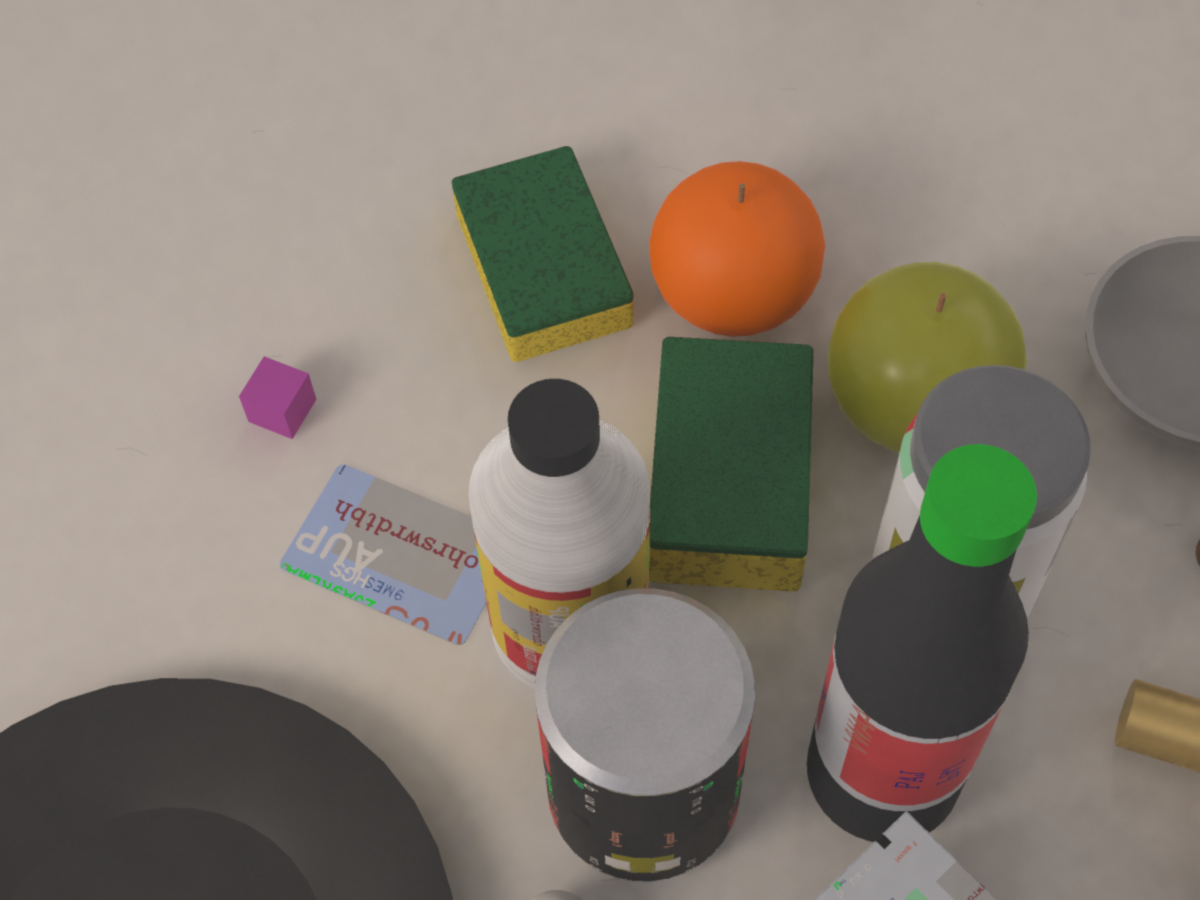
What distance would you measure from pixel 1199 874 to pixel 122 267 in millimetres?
524

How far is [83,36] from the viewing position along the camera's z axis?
0.897 m

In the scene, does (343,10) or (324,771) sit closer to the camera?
(324,771)

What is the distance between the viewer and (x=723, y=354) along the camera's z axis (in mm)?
757

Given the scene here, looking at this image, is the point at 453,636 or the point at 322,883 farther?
the point at 453,636

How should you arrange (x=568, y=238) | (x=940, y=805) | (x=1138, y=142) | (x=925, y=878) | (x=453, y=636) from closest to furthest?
(x=925, y=878) < (x=940, y=805) < (x=453, y=636) < (x=568, y=238) < (x=1138, y=142)

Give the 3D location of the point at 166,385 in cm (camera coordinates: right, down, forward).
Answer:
(-18.9, -2.8, 79.9)

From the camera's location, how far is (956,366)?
716 millimetres

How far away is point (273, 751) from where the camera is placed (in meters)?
0.704

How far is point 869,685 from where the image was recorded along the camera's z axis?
22.82 inches

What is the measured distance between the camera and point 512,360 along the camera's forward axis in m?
0.799

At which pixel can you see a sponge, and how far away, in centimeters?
(543,253), 79.7 centimeters

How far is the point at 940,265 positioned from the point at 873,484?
9.6 centimetres

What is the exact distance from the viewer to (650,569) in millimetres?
737

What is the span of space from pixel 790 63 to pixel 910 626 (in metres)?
0.405

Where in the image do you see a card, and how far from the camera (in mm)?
(392, 554), 756 mm

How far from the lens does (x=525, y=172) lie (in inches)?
32.22

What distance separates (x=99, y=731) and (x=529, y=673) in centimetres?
16.8

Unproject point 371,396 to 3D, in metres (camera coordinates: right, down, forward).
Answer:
(-0.099, -0.023, 0.794)
